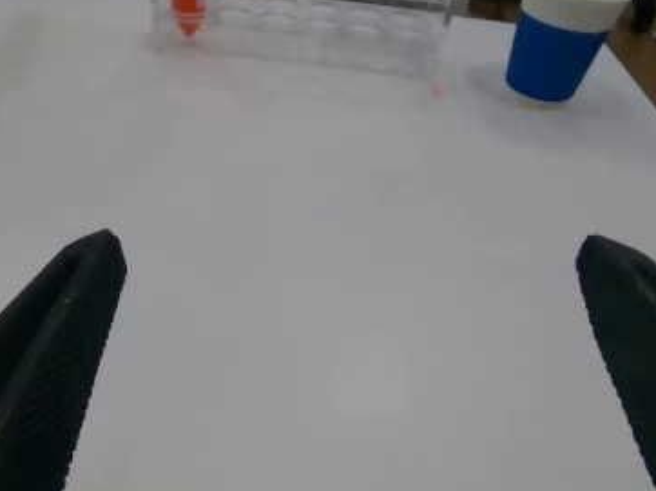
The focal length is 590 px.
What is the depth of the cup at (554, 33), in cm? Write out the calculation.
Real span ≈ 6.3 cm
Edges: (517, 26), (601, 43)
Span in pixels = √((601 − 517)² + (43 − 26)²) = 86 px
Depth = focal length × real span ÷ span in pixels = 590 × 6.3 ÷ 86 = 43.2 cm
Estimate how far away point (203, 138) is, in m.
0.411
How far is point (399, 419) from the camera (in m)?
0.263
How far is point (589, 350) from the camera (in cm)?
30.2
